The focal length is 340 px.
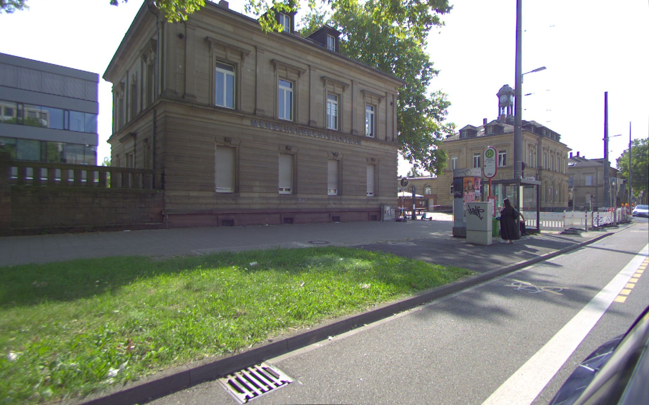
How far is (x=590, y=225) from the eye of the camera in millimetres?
20804

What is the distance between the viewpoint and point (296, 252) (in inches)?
324

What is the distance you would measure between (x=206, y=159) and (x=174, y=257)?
27.5 ft

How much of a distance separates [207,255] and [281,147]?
10779 millimetres

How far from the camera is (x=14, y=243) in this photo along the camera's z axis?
9.21m

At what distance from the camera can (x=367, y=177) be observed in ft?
73.8

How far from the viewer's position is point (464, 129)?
48712 millimetres

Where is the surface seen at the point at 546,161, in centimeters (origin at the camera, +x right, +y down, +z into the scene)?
(3104, -488, 4609)

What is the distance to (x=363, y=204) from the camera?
21756 mm

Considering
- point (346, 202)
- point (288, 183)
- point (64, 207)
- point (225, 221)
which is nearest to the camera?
point (64, 207)

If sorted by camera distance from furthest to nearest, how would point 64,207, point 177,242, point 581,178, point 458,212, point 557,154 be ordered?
point 581,178 > point 557,154 > point 458,212 > point 64,207 > point 177,242

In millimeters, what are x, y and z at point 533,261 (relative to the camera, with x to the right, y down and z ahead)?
(5662, 1592, 8901)

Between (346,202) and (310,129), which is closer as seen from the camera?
(310,129)

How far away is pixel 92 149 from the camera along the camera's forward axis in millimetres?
41017

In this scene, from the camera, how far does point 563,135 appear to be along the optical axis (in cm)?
5350

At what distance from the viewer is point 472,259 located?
8465 millimetres

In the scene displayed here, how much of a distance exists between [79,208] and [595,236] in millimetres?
21206

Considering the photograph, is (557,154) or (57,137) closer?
(57,137)

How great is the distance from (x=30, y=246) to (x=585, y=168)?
95981 millimetres

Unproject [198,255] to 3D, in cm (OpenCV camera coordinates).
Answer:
(-270, 121, 745)

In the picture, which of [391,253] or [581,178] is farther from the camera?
[581,178]

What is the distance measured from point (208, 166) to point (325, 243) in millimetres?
7310

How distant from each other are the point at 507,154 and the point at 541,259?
39.8 m
